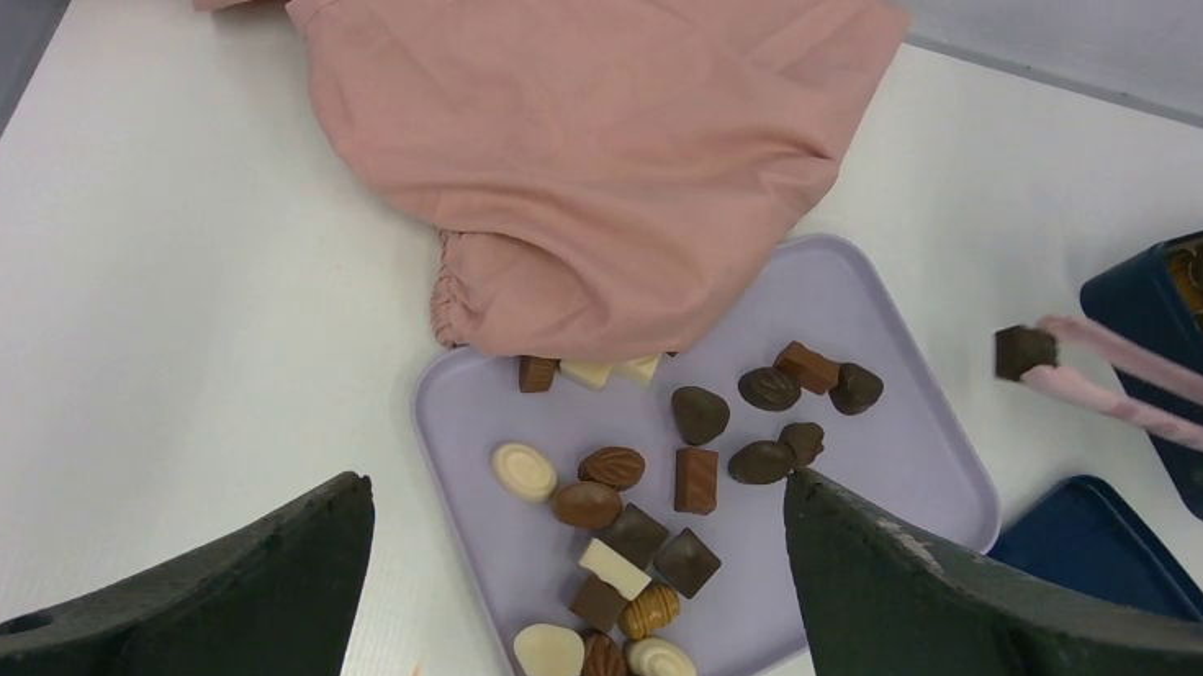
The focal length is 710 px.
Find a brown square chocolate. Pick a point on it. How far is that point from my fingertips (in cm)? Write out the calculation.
Where the fingertips would meet: pixel (576, 483), depth: about 14.9 cm
Brown square chocolate: pixel (698, 462), depth: about 39.0 cm
Forward = object depth - fingertip depth = 39.0 - 14.9 = 24.1 cm
Right of the fingertips: about 6.4 cm
Down from the fingertips: about 1.9 cm
Distance = sqrt(forward^2 + right^2 + down^2) = sqrt(24.1^2 + 6.4^2 + 1.9^2) = 25.0 cm
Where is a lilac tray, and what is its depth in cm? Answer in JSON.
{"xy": [899, 454], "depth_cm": 43.1}
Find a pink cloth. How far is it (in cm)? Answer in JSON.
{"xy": [611, 138], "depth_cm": 41.2}
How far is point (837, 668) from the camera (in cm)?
11.8
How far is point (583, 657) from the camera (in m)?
0.349
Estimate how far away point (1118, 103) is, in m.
0.583
